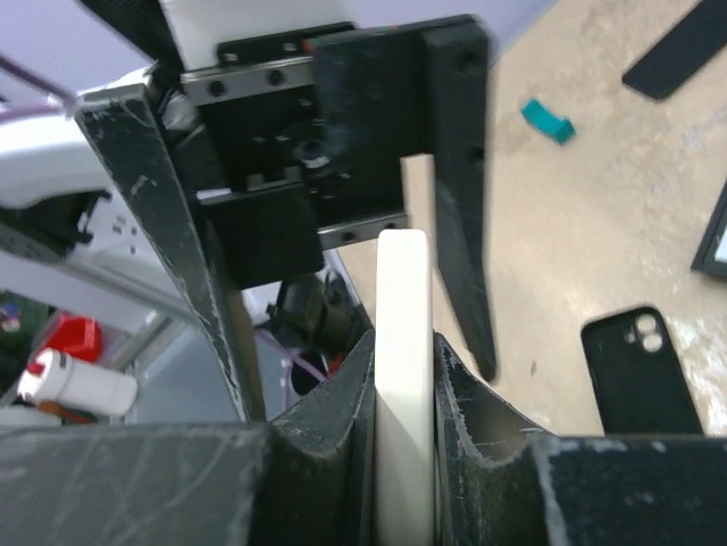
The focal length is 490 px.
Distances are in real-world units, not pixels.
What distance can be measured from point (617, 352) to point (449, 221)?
34.3 centimetres

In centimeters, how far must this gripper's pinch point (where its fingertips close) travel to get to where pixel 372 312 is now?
52.9

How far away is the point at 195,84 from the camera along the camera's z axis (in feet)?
0.555

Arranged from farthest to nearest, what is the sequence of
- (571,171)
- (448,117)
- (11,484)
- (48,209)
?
(571,171) > (48,209) > (448,117) > (11,484)

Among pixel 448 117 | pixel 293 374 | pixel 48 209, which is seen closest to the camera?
pixel 448 117

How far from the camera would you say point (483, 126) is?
17.0cm

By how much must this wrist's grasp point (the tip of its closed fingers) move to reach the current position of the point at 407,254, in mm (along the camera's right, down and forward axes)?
(-3, -32, -41)

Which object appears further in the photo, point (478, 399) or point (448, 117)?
point (448, 117)

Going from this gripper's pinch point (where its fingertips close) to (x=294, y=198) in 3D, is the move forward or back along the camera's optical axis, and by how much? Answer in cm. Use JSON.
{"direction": "forward", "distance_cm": 5.2}

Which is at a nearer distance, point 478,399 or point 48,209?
point 478,399

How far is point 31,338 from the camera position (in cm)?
142.9

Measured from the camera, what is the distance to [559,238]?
53.2 centimetres

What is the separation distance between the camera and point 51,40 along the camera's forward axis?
0.667 m

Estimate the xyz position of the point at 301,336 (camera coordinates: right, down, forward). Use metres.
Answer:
(-0.071, 0.074, 0.585)

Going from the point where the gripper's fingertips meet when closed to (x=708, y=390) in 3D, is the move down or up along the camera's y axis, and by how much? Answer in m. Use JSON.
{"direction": "down", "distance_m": 0.069}

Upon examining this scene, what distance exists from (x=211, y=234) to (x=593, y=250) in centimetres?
43.3

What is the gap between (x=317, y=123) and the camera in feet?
0.633

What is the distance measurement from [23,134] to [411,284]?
14.19 inches

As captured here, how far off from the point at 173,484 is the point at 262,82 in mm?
160

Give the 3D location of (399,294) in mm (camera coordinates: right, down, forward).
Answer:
(8, 4, 103)

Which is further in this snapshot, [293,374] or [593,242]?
[293,374]

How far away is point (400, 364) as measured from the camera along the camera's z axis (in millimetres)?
98

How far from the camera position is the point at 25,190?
0.397 meters

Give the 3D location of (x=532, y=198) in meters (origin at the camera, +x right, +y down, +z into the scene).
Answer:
(0.204, -0.090, 0.580)

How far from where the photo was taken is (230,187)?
200mm

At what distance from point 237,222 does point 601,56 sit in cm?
59.6

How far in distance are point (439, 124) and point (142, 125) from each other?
0.094m
